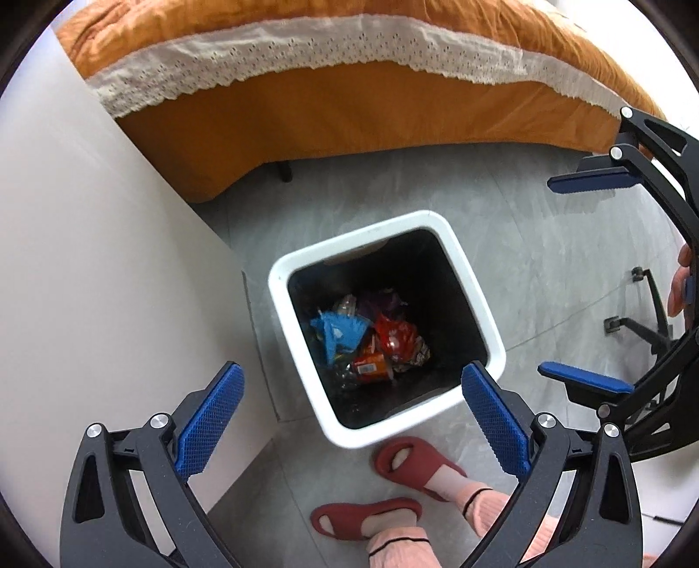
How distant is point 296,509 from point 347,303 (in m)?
0.497

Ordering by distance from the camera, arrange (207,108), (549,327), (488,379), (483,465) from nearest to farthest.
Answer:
(488,379) < (207,108) < (483,465) < (549,327)

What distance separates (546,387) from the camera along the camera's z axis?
52.9cm

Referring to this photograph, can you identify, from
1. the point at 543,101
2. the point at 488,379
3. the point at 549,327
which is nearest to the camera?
the point at 488,379

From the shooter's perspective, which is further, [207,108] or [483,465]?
[483,465]

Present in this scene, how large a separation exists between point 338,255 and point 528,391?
0.591 meters

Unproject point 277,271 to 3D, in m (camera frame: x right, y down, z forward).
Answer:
(-0.075, -0.022, 0.271)

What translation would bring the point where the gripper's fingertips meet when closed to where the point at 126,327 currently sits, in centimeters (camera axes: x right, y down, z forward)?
(-15.8, -1.0, 1.1)

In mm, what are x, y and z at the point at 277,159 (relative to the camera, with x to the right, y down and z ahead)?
(-147, -269, 482)

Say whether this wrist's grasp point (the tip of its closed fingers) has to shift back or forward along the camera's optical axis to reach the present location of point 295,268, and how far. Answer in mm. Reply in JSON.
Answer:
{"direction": "forward", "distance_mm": 145}

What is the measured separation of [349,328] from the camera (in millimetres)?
452

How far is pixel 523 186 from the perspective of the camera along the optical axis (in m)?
0.659

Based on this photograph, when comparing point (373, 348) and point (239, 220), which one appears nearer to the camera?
point (373, 348)

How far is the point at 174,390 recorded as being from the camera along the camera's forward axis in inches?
7.08

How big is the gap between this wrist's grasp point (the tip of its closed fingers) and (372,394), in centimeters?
35.3

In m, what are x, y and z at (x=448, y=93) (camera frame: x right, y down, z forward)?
(0.174, -0.355, 0.358)

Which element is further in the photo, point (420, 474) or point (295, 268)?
point (420, 474)

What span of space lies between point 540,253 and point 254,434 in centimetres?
78.8

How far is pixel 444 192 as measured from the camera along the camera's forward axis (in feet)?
2.096

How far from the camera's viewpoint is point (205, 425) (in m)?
0.073

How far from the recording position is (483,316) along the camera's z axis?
26.8 cm

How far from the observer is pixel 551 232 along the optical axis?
62.7 centimetres

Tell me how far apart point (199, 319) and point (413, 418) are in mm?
256

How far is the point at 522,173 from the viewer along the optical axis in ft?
2.203

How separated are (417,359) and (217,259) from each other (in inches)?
15.01

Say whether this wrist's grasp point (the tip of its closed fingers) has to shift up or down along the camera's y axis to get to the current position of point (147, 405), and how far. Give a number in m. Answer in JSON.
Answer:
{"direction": "down", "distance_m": 0.045}

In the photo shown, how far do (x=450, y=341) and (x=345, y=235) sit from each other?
0.213m
